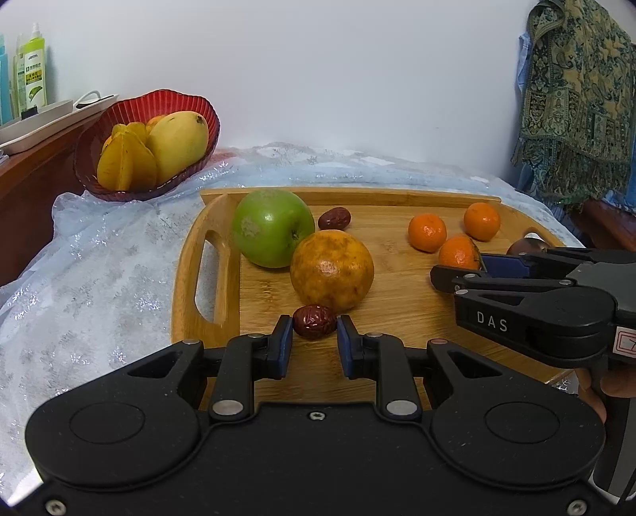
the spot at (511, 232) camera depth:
300 mm
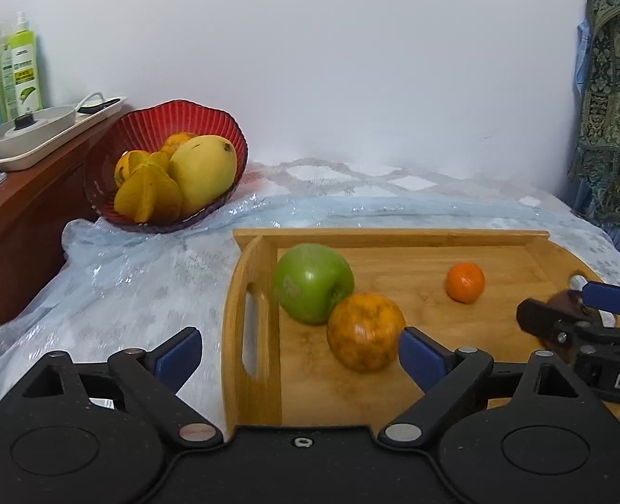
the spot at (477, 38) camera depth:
498 mm
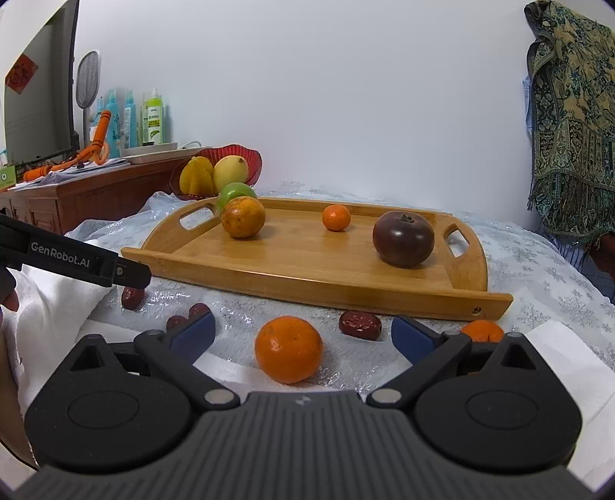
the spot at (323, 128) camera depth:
718 mm
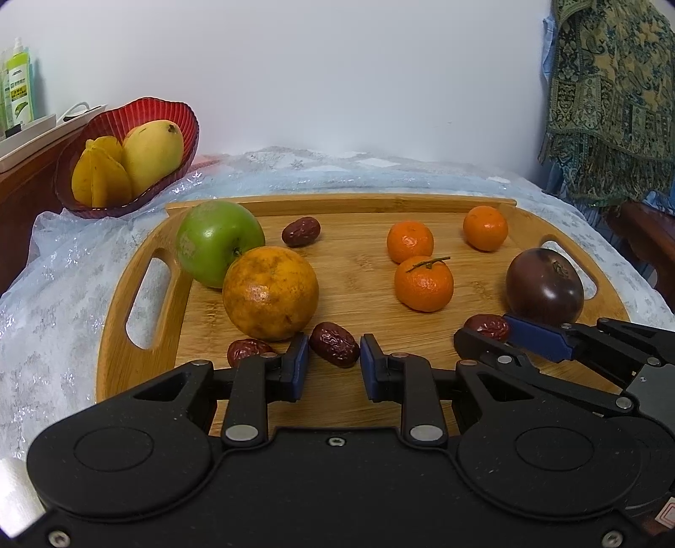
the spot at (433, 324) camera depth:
195 mm
